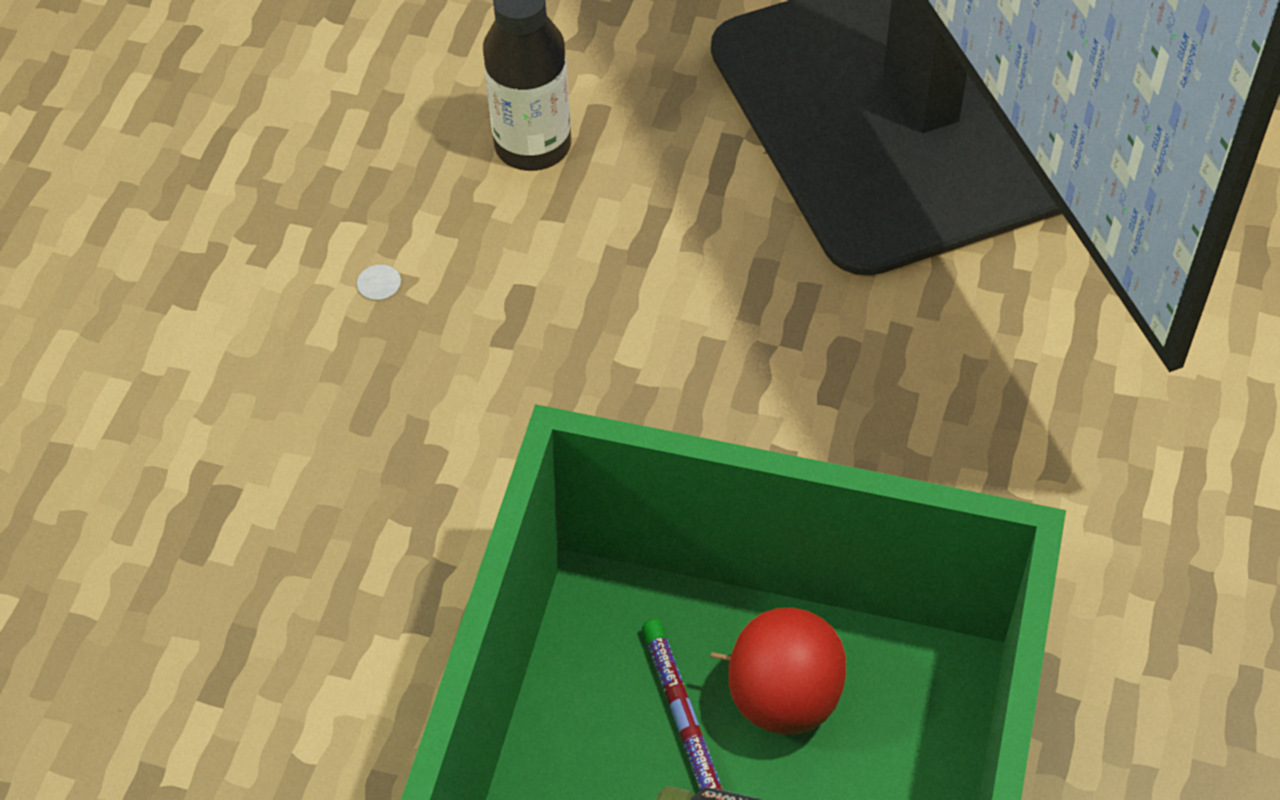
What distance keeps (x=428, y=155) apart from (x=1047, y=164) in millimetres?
392

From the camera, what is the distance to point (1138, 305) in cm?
100.0

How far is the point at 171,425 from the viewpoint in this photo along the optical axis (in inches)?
44.44

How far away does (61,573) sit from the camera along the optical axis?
107.6 centimetres

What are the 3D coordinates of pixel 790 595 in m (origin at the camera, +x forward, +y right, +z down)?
(1.055, 0.079, 0.102)

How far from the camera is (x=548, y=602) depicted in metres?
1.057

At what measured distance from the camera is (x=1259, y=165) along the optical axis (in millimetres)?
1220

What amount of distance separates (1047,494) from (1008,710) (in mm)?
227

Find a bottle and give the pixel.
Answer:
(527, 86)

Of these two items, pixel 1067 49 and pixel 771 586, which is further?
pixel 771 586

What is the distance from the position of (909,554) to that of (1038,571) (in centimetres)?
8.1

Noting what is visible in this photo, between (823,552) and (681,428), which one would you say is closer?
(823,552)

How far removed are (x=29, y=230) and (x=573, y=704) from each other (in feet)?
1.510

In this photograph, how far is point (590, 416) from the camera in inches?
38.66

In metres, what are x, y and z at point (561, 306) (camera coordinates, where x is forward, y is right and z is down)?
(1.170, -0.046, -0.054)

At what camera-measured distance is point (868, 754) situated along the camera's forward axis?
3.298 feet

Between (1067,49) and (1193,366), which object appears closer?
(1067,49)

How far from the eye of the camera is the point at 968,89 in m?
1.246
